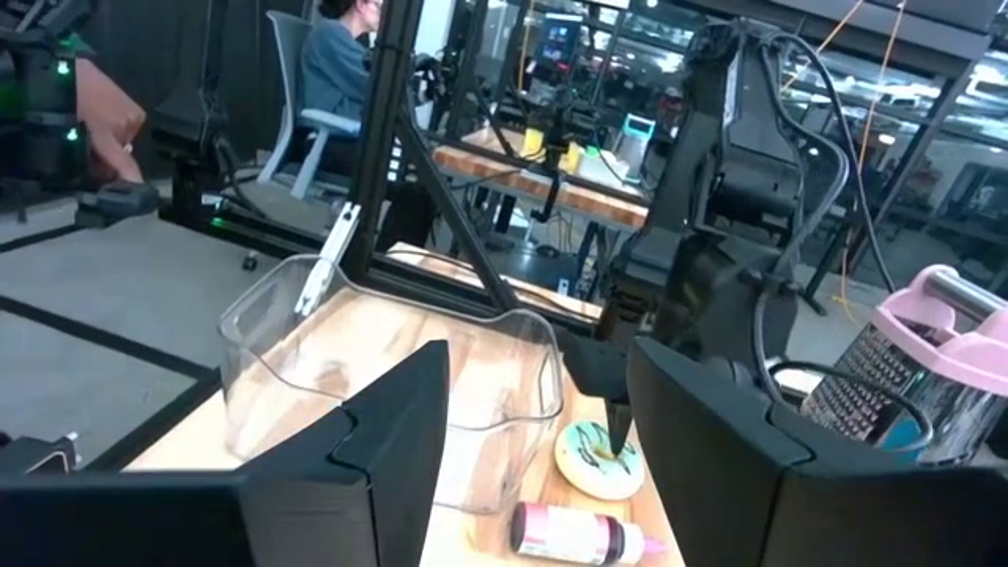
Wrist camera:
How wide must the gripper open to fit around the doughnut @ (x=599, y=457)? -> roughly 0.051 meters
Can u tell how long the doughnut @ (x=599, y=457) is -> roughly 0.080 meters
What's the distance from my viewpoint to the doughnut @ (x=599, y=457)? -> roughly 0.454 meters
